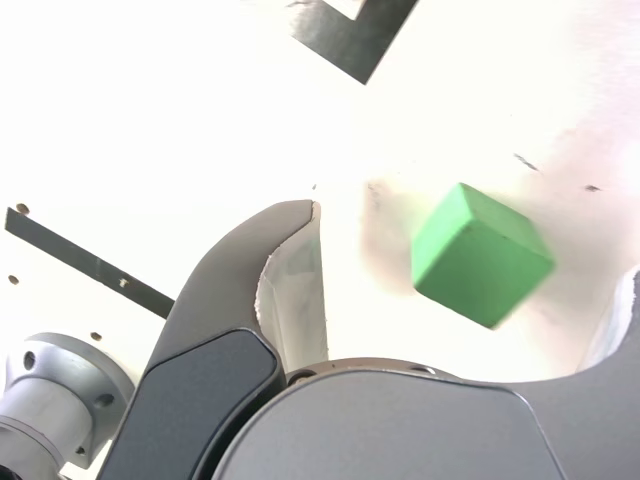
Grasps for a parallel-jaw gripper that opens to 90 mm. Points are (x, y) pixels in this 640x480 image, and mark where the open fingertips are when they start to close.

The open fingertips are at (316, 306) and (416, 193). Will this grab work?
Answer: No

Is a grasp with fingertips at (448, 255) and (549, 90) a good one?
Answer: No

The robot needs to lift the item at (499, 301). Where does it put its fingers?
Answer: [[426, 301], [515, 162]]

